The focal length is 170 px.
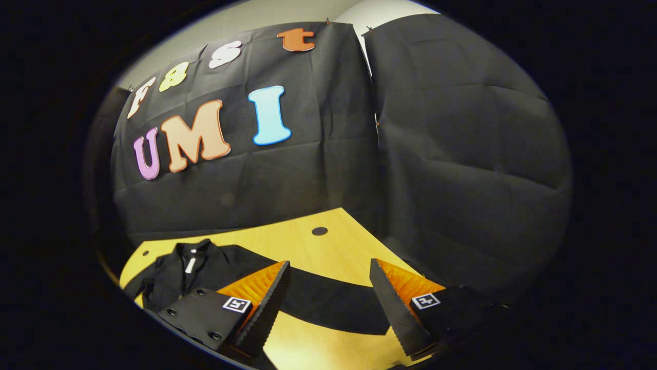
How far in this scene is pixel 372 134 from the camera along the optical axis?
715 millimetres

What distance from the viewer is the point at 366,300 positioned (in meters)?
0.245

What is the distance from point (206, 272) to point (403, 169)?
0.865 m

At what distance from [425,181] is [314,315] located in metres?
0.675

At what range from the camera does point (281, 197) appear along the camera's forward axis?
0.698 meters

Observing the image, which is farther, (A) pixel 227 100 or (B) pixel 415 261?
(B) pixel 415 261

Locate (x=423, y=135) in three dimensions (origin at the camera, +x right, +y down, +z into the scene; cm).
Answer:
(40.6, -30.3, 56.2)

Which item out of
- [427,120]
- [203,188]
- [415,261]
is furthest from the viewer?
[415,261]

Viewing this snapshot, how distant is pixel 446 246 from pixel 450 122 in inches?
23.00

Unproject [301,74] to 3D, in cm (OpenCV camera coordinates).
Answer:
(-10.3, -64.3, 55.5)

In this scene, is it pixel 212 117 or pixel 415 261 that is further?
pixel 415 261

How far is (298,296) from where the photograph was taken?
27.6 cm

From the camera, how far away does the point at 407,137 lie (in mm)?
629

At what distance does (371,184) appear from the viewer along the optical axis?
786 millimetres

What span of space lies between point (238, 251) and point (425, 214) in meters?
0.750

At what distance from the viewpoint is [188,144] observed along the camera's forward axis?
1.772 feet

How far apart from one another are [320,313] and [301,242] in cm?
26.6

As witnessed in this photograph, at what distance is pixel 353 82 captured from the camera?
1.976ft

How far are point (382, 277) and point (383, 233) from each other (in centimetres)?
86.7

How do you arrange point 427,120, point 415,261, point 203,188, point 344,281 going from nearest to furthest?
point 344,281 < point 427,120 < point 203,188 < point 415,261

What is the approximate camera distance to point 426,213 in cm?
65.6

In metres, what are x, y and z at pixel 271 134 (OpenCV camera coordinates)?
(-0.214, -0.309, 0.620)
